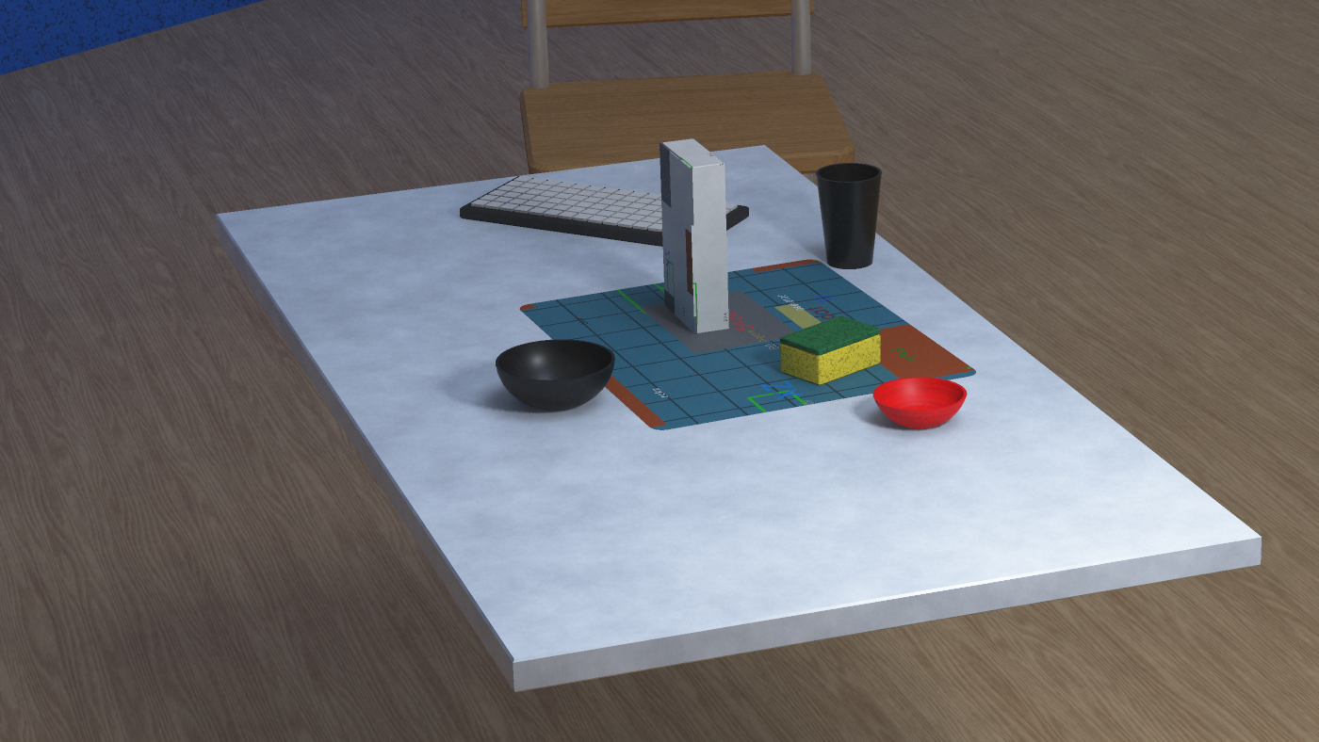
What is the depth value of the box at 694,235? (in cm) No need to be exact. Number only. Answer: 335
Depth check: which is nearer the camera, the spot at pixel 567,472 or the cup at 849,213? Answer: spot at pixel 567,472
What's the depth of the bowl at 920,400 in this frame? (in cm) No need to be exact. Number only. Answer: 317
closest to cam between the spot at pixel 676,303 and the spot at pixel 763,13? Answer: spot at pixel 676,303
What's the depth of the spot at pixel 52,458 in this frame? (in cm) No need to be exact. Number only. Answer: 474
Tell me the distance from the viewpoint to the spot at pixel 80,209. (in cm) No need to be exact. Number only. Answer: 584
